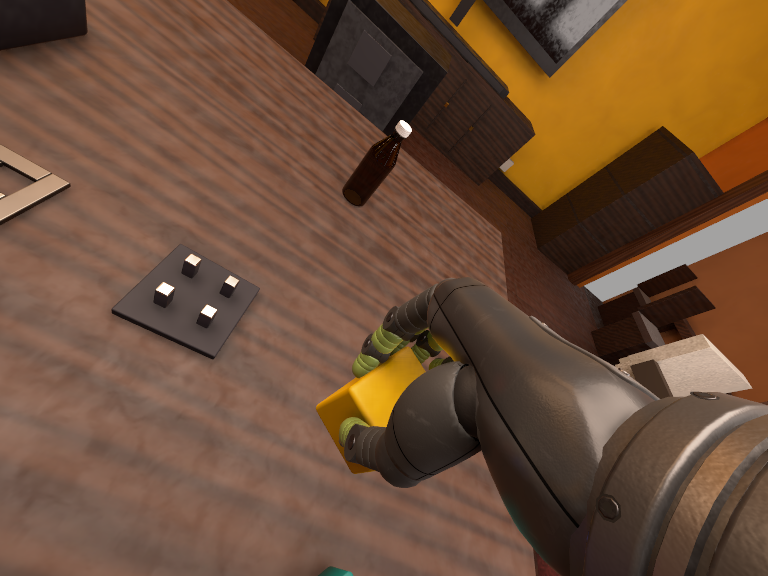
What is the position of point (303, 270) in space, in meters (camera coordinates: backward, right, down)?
(-0.580, -0.153, -0.033)

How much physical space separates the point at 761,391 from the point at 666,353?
147.4cm

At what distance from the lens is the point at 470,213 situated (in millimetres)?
1172

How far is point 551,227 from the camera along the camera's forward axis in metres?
3.653

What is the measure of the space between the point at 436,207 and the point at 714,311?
3.824 metres

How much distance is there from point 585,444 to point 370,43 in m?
2.251

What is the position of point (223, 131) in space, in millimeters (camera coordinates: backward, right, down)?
(-633, -333, -324)

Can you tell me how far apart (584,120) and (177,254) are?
13.689 feet

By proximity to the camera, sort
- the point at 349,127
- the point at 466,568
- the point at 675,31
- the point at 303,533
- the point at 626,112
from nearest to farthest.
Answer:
the point at 303,533, the point at 466,568, the point at 349,127, the point at 675,31, the point at 626,112

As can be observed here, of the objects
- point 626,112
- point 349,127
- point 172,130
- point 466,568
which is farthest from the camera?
point 626,112

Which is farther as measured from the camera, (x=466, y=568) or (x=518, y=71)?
(x=518, y=71)

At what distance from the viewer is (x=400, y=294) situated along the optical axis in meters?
0.708

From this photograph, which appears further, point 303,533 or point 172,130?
point 172,130

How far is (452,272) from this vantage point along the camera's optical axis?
2.913ft

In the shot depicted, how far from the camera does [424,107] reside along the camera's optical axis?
10.039 ft

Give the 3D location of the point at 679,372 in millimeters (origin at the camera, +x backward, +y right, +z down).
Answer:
(-2061, 1994, 570)

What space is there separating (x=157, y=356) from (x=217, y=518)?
202 millimetres

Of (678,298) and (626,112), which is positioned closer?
(678,298)

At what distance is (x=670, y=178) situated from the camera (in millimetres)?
2833

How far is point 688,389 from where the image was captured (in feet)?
7.121

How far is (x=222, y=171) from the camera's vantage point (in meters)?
0.582

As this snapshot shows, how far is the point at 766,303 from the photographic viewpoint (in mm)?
2815

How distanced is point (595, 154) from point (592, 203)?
2.222 feet
